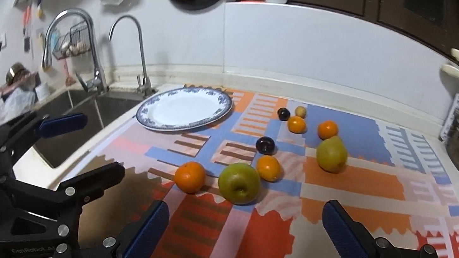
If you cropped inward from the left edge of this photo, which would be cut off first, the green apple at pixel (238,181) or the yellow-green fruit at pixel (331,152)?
The green apple
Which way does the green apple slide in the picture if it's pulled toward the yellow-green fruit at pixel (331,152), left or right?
Right
